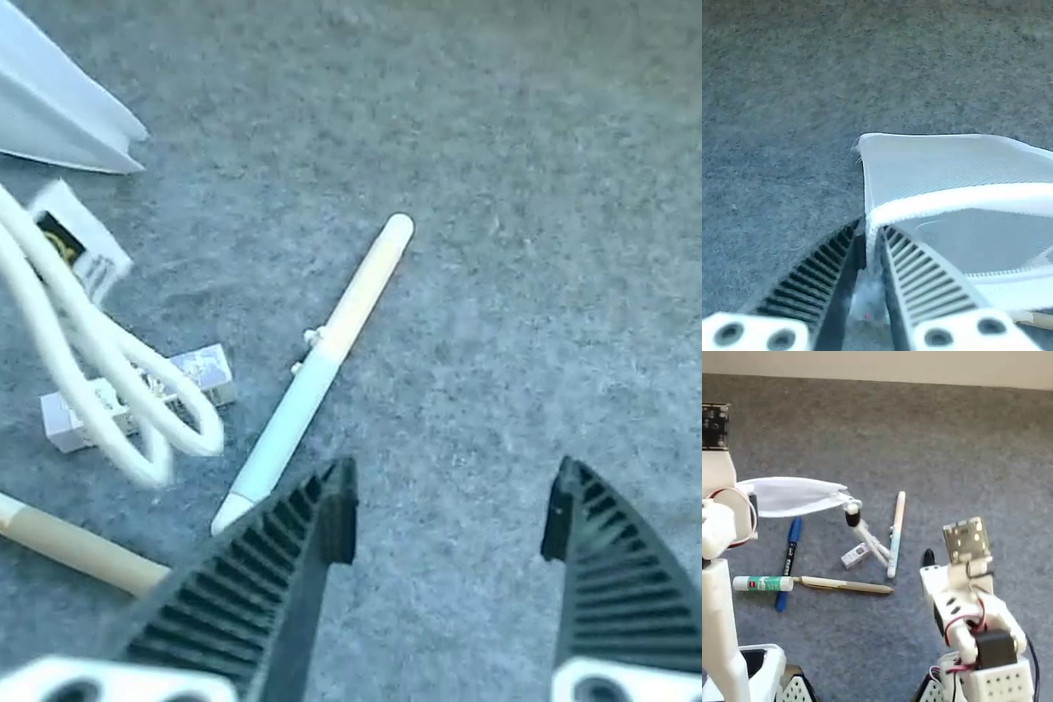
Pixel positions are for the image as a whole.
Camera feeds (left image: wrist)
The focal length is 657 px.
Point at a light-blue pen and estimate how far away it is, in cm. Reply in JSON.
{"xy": [316, 372], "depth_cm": 23.2}
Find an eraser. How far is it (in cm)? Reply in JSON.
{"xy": [203, 365], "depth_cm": 22.4}
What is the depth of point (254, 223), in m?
0.271
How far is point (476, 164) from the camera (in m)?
0.298
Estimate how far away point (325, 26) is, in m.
0.337
